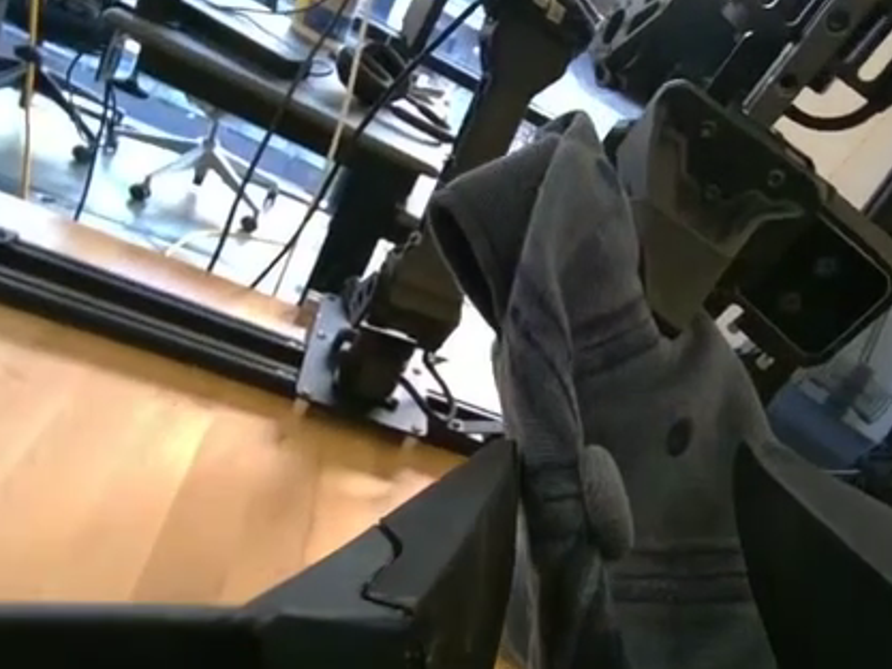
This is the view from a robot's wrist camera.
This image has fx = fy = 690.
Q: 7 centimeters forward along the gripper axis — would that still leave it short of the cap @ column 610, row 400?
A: No.
